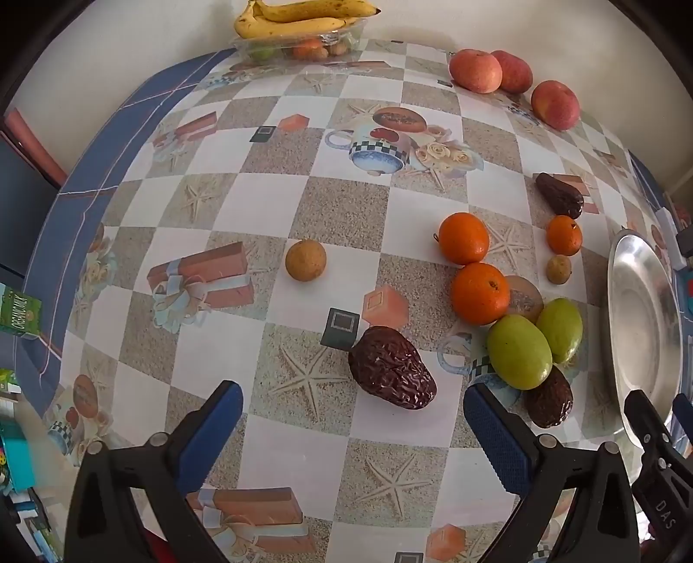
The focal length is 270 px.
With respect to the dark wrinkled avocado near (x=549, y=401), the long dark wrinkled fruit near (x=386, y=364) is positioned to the left in the frame.
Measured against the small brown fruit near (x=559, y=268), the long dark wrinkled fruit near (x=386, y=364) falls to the left in the image.
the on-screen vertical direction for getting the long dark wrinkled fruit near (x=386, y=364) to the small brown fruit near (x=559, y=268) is up
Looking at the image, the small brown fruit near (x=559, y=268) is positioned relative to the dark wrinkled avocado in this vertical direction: up.
